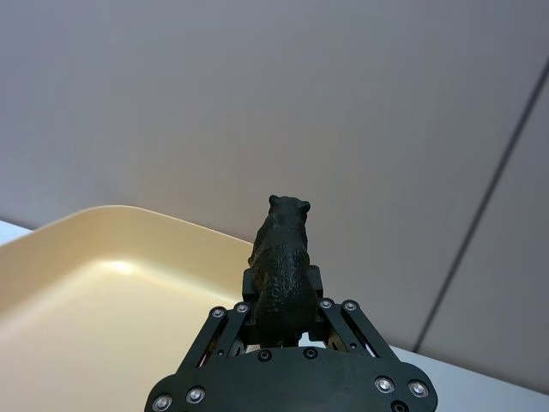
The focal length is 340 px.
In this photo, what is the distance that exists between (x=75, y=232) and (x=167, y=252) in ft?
0.338

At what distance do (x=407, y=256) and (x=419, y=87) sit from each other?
0.529 feet

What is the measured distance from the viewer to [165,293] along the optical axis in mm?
393

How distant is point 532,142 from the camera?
26.8 cm

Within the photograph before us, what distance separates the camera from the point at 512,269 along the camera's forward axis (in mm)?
312

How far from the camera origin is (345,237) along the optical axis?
35.0cm

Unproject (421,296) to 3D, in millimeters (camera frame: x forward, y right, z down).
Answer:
(352, 155, 94)

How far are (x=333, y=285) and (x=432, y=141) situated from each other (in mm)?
184

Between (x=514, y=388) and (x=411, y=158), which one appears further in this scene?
(x=514, y=388)

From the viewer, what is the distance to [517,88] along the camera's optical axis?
0.258 meters

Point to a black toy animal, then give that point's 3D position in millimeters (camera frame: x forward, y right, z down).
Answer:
(282,247), at (152, 4, 18)

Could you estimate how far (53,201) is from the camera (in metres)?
0.449

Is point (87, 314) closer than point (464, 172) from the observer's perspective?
No

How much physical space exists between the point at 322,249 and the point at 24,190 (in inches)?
16.09

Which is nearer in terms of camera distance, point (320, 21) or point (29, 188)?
point (320, 21)

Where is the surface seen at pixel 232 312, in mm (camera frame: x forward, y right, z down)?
(146, -18, 46)

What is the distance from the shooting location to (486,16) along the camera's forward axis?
0.246 metres

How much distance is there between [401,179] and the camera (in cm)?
31.0
